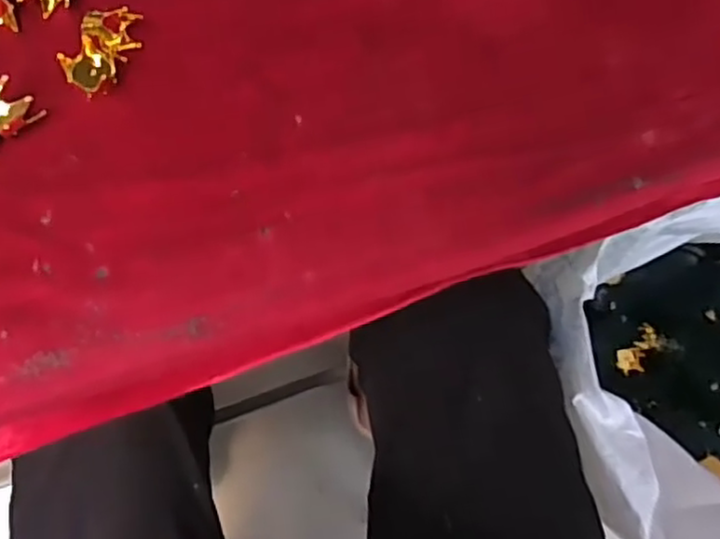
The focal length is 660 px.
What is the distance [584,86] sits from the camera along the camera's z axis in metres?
0.373

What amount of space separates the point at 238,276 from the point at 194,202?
4.6cm

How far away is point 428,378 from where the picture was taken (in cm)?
43.1

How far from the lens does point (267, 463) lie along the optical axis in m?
1.025

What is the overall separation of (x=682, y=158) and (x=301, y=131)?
207mm

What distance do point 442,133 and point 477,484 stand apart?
206mm

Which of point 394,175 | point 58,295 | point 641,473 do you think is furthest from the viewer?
point 641,473

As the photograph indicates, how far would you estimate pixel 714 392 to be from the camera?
73.2cm

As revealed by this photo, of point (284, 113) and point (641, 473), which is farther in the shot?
point (641, 473)

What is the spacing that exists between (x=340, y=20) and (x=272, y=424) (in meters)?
0.767

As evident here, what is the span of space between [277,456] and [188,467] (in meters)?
0.631

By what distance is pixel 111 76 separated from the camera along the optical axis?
1.111ft

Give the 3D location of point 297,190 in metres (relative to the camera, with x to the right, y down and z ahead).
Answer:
(-0.033, -0.042, 0.342)

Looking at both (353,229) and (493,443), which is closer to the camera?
(353,229)

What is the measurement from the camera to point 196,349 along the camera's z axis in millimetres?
322

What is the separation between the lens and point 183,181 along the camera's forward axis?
338 millimetres

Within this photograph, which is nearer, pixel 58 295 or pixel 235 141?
pixel 58 295

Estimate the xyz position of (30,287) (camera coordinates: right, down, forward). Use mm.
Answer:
(-162, 9, 313)

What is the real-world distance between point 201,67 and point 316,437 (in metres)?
0.775

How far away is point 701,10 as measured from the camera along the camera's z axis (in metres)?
0.396

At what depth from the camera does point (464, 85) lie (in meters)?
0.362

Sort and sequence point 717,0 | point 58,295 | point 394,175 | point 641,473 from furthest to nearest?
point 641,473
point 717,0
point 394,175
point 58,295

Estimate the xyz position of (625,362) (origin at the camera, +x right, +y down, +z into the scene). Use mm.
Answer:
(276, 94, 751)
